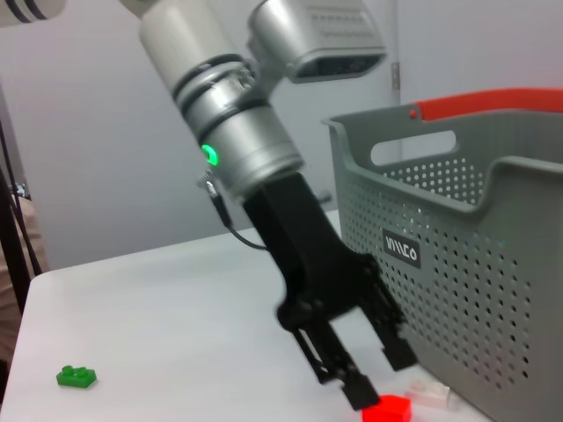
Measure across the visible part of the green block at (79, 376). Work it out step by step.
Actual size: about 3.6 cm
Edge pixels: (56, 375), (96, 378)
Size in the image = sqrt((96 - 56)^2 + (378 - 375)^2) = 40 px
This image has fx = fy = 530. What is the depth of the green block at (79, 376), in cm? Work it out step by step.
Depth = focal length * actual size / size in the image = 530 * 3.6 / 40 = 47.7 cm
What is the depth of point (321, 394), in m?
0.439
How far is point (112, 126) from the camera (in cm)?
89.1
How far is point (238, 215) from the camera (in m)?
0.977
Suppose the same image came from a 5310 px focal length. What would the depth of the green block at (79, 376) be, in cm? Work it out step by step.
Depth = focal length * actual size / size in the image = 5310 * 3.6 / 40 = 477.9 cm
